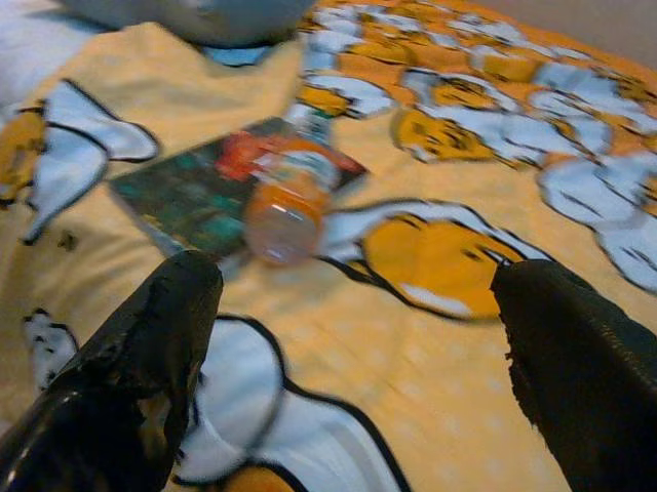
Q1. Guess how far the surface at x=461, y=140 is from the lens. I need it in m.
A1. 0.51

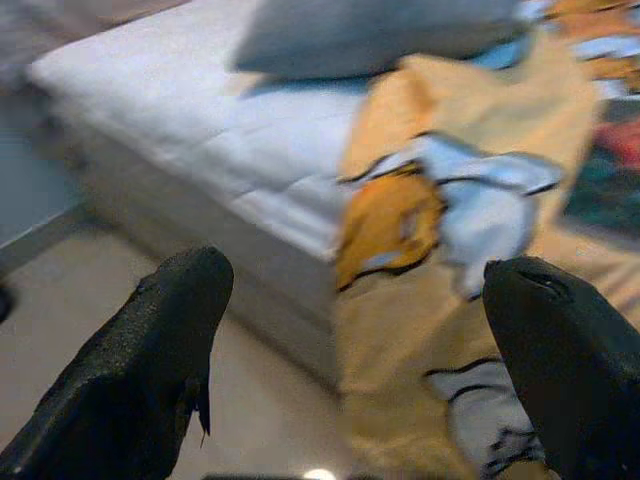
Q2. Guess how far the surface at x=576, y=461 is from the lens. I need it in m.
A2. 0.07

